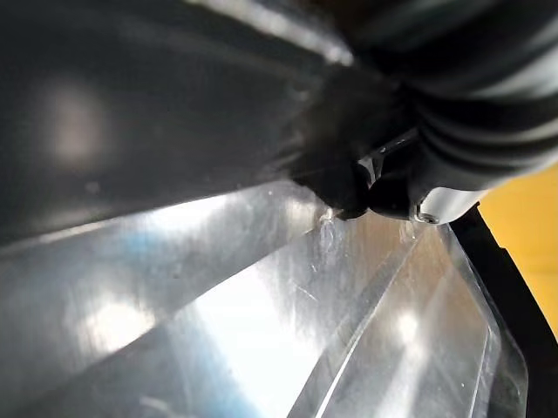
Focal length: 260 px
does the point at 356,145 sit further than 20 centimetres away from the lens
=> no
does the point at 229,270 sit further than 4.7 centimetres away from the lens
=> yes
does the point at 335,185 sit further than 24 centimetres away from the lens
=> no
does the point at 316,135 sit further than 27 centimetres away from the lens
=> no
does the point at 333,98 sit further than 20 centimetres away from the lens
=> no
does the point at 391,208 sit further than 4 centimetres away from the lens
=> yes
